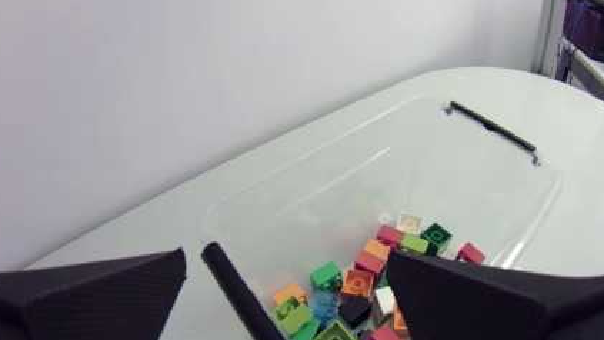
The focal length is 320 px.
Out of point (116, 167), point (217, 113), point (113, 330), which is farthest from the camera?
point (217, 113)

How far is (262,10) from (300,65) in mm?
132

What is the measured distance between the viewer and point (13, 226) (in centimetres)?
37.8

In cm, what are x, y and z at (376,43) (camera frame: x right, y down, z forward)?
(16.1, -27.0, 64.5)

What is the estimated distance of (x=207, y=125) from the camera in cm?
52.5

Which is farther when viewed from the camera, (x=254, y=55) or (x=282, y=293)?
(x=254, y=55)

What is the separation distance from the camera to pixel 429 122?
0.343m

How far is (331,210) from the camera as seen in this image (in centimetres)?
32.3

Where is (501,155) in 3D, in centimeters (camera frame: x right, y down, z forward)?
(20.0, -1.6, 28.0)

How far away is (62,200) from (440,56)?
36.73 inches

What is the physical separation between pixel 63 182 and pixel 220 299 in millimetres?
313

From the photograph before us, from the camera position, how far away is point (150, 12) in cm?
37.3

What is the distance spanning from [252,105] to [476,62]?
797 mm

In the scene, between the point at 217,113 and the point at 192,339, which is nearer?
the point at 192,339

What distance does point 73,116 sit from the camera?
0.377m

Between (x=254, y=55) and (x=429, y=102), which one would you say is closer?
(x=429, y=102)

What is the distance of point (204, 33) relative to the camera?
1.439 feet

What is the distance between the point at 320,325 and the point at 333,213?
116 millimetres

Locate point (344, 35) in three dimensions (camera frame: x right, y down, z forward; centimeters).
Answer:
(8.5, -26.1, 58.6)

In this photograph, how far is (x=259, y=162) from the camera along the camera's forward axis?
56.0 cm

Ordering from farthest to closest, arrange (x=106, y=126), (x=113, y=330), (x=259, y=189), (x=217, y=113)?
(x=217, y=113), (x=106, y=126), (x=259, y=189), (x=113, y=330)

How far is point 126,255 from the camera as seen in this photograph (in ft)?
1.403

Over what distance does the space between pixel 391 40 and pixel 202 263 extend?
1.942 ft
